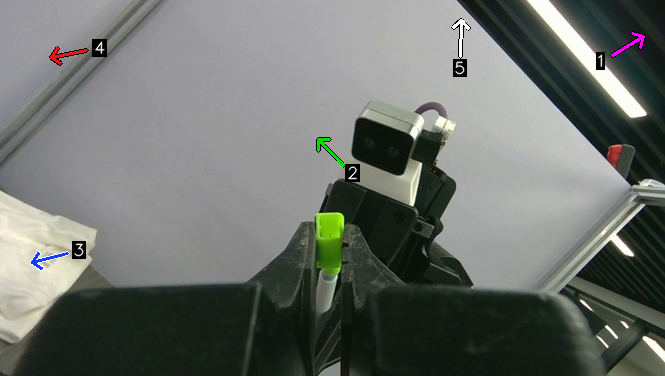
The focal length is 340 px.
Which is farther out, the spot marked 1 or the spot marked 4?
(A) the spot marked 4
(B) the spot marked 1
B
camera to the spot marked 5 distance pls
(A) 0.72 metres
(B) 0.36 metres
A
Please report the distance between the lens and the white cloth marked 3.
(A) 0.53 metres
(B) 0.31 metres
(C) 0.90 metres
A
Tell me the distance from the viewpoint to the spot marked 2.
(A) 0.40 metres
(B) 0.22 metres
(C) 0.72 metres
C
